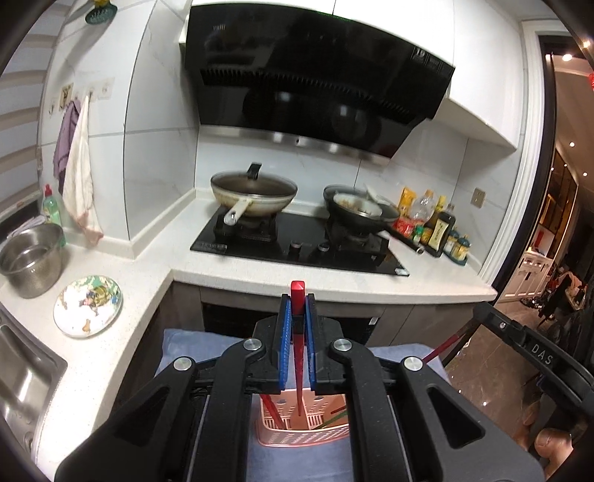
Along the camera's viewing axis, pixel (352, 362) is 6.8 centimetres out.
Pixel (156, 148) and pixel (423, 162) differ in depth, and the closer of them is pixel (156, 148).
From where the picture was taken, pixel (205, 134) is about 92.8 centimetres away.
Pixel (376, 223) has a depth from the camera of 75.4 centimetres.
